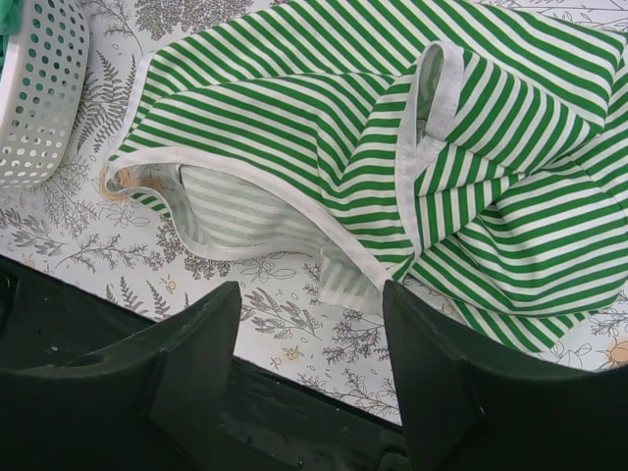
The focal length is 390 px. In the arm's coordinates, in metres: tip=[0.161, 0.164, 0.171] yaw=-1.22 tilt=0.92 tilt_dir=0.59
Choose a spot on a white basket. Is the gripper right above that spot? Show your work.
White basket: at (42, 78)
Spot straight below the gripper: (356, 272)
Offset right in the picture ≈ -0.268 m
Offset up in the picture ≈ 0.156 m
Picture right, in the arm's axes = (cos(yaw), sin(yaw)) = (cos(-1.22), sin(-1.22)) = (0.344, -0.939)
Picture up, in the arm's axes = (-sin(yaw), cos(yaw)) = (0.939, 0.344)
Move = offset right × picture right + offset up × picture up = -0.268 × (0.344, -0.939) + 0.156 × (0.939, 0.344) = (0.054, 0.305) m
New position = tip + move = (0.161, 0.164) + (0.054, 0.305) = (0.215, 0.469) m
Distance to move = √(0.054² + 0.305²) = 0.310 m
Lined up (within 0.02 m)? 0.310 ≥ 0.02, so no
